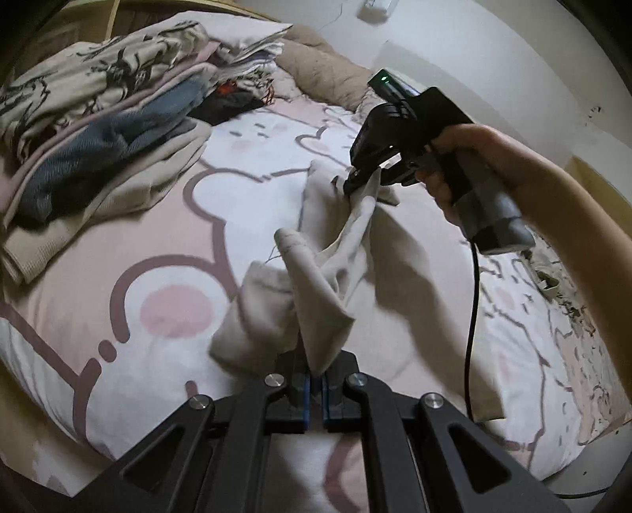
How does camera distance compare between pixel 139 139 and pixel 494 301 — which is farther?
pixel 494 301

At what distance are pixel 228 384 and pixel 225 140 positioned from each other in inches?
13.83

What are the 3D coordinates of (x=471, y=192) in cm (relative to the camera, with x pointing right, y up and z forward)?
(11.8, 5.7, 14.6)

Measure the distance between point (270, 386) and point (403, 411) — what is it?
4.6cm

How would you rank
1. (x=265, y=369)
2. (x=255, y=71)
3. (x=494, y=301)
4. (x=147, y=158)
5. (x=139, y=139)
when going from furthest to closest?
(x=255, y=71) > (x=494, y=301) > (x=147, y=158) > (x=139, y=139) > (x=265, y=369)

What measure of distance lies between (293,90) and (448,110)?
0.686 m

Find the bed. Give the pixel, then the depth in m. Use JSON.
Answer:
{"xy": [119, 245], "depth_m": 0.146}

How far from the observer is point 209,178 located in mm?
244

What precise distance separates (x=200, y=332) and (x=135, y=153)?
0.190 meters

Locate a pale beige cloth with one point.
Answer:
[316, 276]

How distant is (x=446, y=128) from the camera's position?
0.151 meters

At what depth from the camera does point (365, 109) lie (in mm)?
679

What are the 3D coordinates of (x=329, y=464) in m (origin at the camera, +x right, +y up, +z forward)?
(0.010, -0.117, 0.109)

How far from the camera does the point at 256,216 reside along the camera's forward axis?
0.753ft

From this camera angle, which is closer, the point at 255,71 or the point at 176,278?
the point at 176,278

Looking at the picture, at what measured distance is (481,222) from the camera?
0.138 metres

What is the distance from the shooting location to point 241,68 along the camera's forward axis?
0.308 m

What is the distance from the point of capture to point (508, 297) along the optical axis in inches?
12.64

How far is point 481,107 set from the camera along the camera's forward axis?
86.2cm
